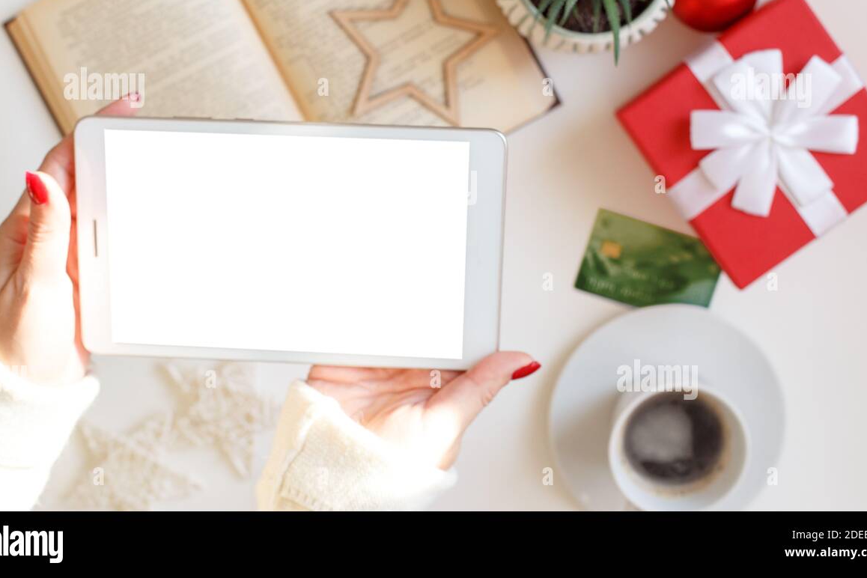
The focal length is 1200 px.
Work out how long the white tablet is. Measure in inches.
9.0in
In this image, is the white saucer narrower than 9.9in?
yes
Give your best guess for how wide the white tablet is. Measure in inches.
5.0in
